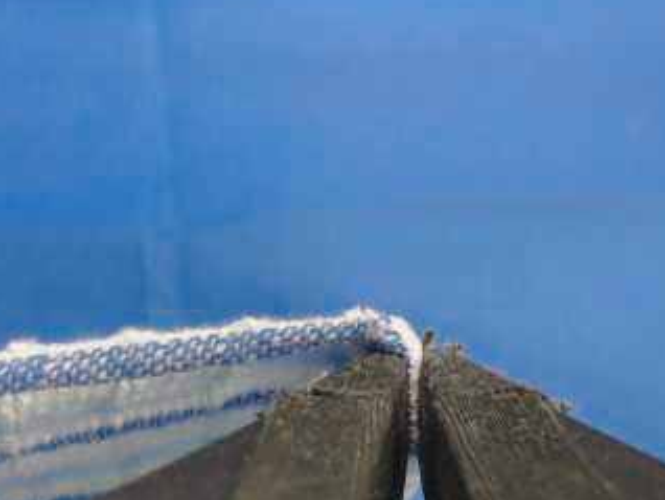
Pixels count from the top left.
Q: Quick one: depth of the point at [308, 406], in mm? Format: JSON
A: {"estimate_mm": 121}
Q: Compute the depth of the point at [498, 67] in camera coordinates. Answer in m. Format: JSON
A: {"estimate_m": 0.416}
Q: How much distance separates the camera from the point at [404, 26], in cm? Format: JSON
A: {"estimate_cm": 42.2}
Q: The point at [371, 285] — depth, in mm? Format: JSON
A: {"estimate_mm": 375}
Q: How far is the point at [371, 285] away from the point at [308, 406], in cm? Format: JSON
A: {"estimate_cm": 25.4}
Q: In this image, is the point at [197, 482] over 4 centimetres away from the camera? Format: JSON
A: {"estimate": true}
